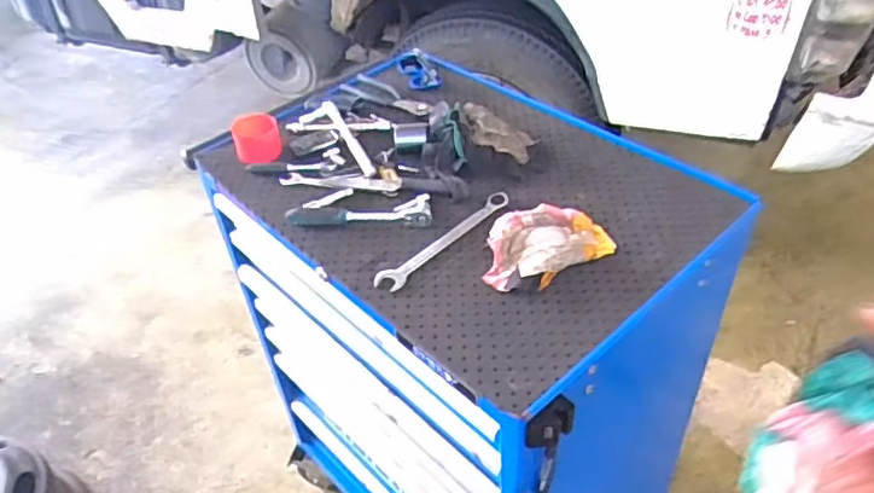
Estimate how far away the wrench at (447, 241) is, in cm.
86.5
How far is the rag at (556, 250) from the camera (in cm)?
83.9
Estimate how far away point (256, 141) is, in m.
1.014
